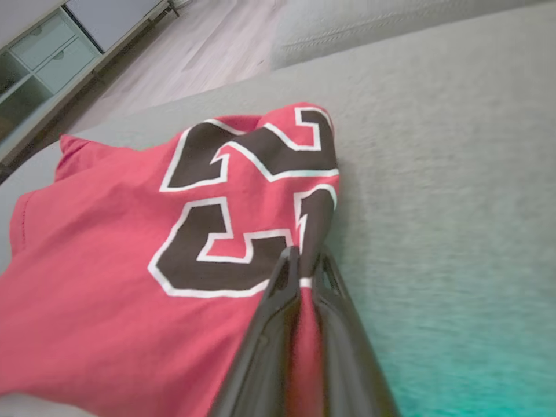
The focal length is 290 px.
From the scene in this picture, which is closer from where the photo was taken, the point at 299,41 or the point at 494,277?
the point at 494,277

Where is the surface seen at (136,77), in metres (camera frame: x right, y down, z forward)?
(-0.910, -0.841, 1.971)

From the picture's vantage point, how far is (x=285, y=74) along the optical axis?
0.846 ft

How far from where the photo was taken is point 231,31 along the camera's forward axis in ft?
5.688

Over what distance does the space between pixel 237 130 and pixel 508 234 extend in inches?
4.72

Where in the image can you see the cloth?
[305, 272]

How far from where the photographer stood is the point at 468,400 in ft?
0.226

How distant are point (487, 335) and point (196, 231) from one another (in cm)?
10.7

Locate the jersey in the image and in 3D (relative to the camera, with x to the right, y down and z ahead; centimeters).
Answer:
[106, 278], at (-6.9, 2.8, 11.8)

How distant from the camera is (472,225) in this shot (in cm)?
9.7

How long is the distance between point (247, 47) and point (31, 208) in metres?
1.504

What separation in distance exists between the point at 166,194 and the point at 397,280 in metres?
0.100

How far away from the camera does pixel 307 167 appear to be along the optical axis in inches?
4.38

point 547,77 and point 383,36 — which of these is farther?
point 383,36

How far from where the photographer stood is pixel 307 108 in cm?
13.0

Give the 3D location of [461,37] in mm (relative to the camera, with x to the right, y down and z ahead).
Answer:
(119, -112, 181)

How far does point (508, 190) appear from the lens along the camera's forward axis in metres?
0.100

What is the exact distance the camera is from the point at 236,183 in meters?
0.113

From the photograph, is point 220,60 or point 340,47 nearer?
point 340,47
